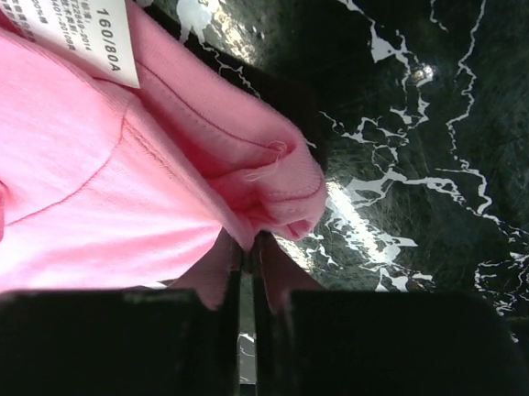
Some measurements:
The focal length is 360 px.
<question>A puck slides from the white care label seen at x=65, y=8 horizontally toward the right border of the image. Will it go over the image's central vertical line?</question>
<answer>Yes.</answer>
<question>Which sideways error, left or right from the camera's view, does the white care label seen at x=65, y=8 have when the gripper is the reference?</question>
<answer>Left.</answer>
